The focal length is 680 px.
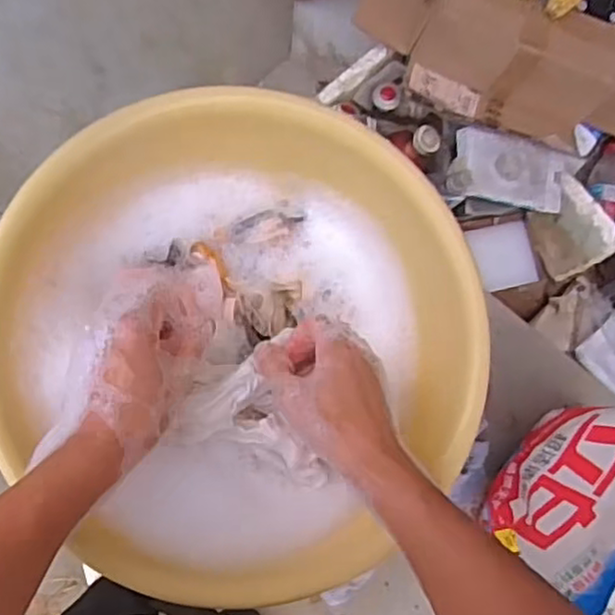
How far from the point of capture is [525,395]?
1237mm

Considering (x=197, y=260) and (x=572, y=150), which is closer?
(x=197, y=260)

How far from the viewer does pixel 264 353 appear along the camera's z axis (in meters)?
0.534

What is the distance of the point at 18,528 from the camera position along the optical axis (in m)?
0.365

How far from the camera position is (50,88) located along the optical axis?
1491 mm

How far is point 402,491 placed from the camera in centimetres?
44.0

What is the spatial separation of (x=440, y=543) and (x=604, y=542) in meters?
0.521

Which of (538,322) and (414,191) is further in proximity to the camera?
(538,322)

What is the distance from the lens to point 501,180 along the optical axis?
1.310 m

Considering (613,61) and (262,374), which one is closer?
(262,374)

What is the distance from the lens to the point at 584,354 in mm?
1689

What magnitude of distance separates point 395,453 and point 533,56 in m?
1.032

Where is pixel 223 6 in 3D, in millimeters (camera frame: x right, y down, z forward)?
(-212, -672, 1756)

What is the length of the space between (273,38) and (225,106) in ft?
4.189

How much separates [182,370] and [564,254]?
1.265m

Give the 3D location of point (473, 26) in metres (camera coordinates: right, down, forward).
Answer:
(0.263, -0.444, 1.308)

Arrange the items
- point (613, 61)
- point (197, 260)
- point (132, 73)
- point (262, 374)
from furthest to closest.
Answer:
point (132, 73)
point (613, 61)
point (197, 260)
point (262, 374)

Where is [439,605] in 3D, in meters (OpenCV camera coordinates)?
(0.087, 0.198, 0.430)

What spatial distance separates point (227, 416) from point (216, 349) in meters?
0.080

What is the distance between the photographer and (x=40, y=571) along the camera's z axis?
0.381 m

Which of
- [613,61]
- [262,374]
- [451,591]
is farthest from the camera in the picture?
[613,61]

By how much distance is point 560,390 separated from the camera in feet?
3.967

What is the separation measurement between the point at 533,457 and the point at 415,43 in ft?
2.670
